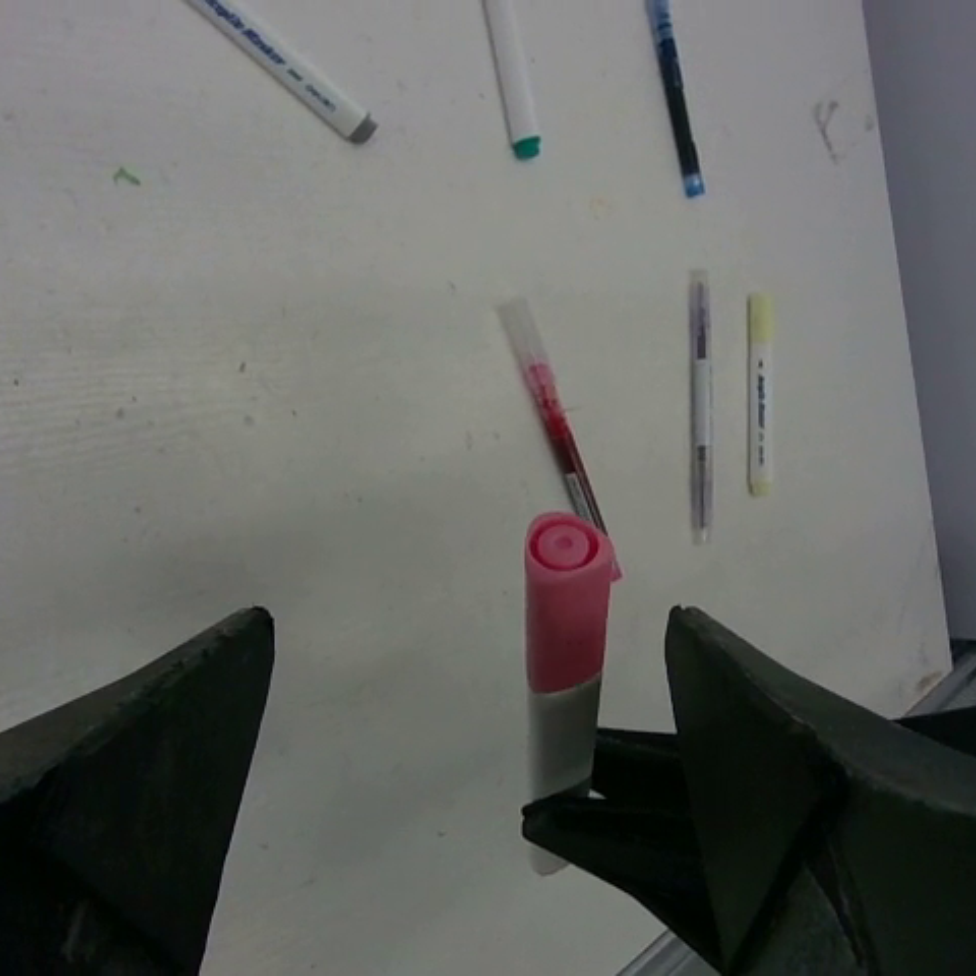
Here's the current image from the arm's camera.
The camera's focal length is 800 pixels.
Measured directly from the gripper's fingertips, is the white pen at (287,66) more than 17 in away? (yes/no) No
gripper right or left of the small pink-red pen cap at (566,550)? Left
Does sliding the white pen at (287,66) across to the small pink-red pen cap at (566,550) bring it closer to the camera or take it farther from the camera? Closer
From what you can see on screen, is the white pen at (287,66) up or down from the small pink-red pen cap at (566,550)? Up
